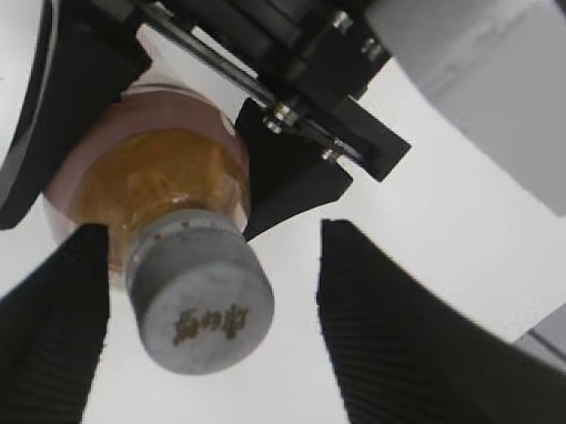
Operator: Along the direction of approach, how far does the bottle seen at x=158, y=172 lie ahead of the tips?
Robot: 26 mm
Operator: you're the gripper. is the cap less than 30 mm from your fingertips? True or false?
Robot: true
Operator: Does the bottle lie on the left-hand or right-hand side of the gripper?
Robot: left
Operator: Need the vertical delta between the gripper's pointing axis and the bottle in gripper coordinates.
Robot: 11 mm up
